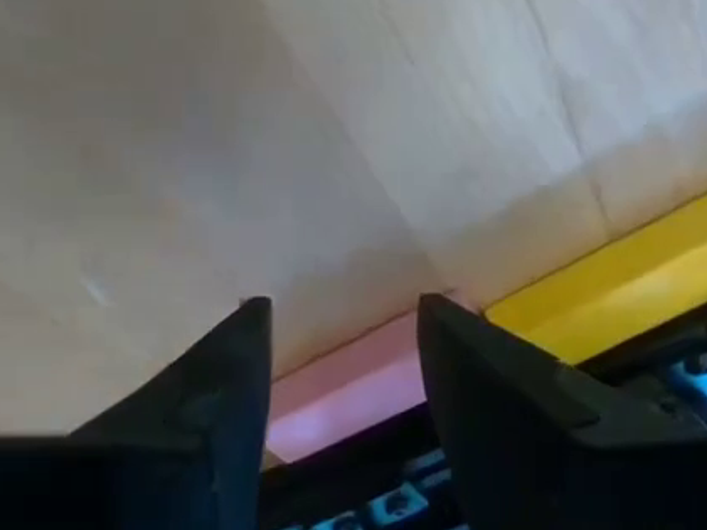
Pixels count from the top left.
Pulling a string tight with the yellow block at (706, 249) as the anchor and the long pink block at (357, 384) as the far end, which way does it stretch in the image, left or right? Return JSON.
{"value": "left"}
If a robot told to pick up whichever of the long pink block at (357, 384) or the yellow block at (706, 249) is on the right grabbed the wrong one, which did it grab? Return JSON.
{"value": "the long pink block"}
